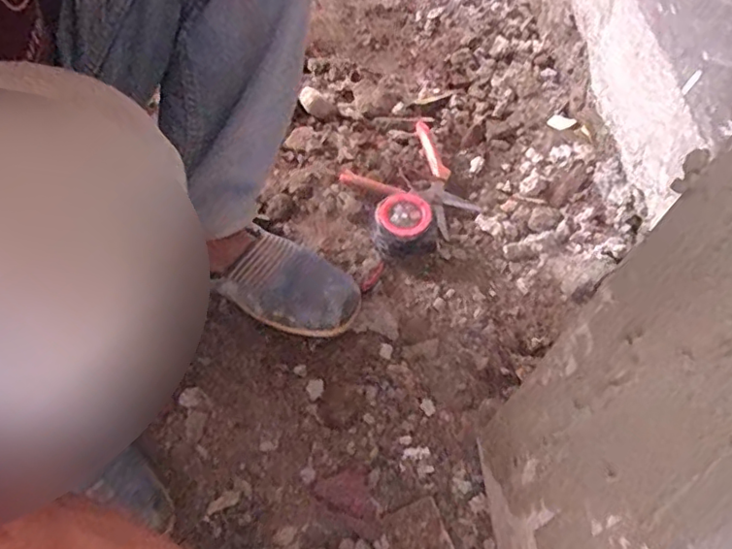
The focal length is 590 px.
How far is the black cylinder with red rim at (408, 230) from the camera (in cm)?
66.2
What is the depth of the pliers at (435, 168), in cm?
71.7
